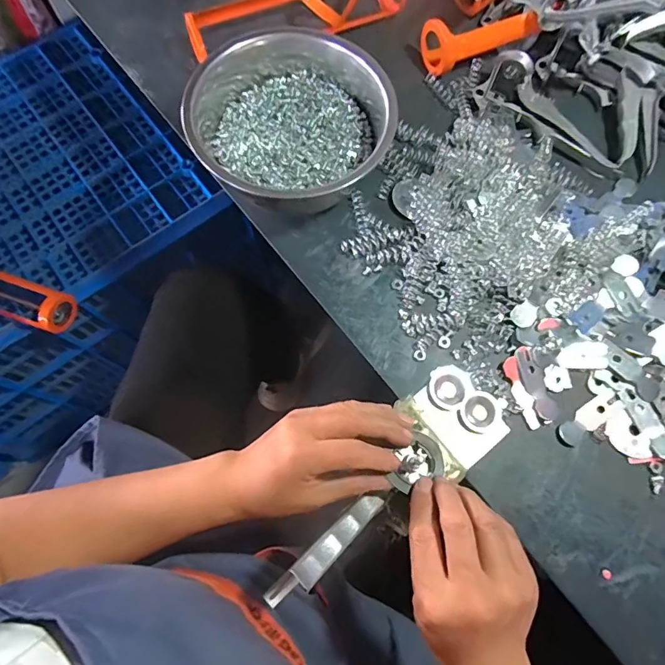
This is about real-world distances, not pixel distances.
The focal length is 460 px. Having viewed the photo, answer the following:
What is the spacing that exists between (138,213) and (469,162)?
476 millimetres

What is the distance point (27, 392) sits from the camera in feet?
2.468

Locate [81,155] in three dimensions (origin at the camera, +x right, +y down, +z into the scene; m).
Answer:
(-0.386, -0.272, 0.705)

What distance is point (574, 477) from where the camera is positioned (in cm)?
38.7

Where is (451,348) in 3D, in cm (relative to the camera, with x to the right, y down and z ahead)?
(10.8, 1.4, 41.5)

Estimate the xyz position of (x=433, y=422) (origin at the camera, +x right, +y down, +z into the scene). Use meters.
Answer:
(0.086, 0.077, 0.390)

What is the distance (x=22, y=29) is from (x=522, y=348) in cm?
94.6

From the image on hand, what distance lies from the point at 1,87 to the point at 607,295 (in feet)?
3.037

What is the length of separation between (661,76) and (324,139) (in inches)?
14.14

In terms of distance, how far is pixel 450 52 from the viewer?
48.5 cm

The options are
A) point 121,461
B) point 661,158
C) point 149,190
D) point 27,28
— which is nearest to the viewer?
point 121,461

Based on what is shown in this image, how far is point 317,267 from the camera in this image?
17.27 inches

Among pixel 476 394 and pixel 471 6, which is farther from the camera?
pixel 471 6

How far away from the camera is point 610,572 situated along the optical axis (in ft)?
1.188

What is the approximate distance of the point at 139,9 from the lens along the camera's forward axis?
0.517 metres

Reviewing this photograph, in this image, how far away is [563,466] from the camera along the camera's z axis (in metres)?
0.389

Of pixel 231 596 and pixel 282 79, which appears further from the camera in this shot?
pixel 282 79

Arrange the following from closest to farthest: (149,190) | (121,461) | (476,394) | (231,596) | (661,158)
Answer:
(231,596) → (476,394) → (121,461) → (661,158) → (149,190)

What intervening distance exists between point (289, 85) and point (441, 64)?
16.8 centimetres

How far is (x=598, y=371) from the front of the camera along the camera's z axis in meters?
0.409

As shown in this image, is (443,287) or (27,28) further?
(27,28)

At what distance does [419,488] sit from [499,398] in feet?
0.399

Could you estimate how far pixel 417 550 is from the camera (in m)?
0.296
